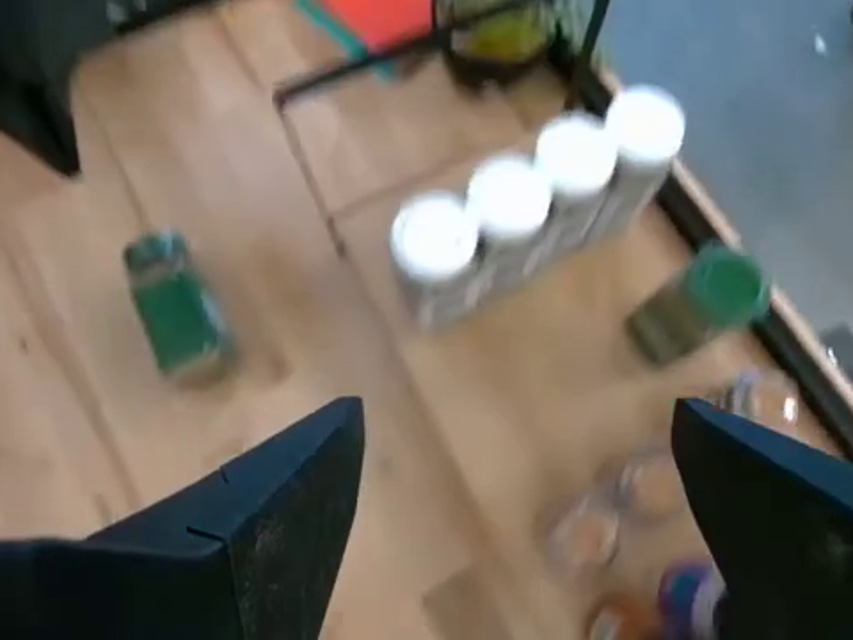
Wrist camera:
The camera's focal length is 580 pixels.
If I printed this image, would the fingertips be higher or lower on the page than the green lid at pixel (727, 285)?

The fingertips are lower in the image.

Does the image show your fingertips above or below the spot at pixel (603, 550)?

The fingertips appear above the spot at pixel (603, 550) in the image.

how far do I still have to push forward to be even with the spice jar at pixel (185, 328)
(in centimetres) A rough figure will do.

27 cm ahead.

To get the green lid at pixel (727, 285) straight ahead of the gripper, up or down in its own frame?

Move down.

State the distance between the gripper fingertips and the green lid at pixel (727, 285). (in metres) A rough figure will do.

Looks like 0.23 m.

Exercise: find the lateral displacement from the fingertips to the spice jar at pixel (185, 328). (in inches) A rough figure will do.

About 8 in to the left, I think.

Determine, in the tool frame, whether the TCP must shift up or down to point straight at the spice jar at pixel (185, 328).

Move down.

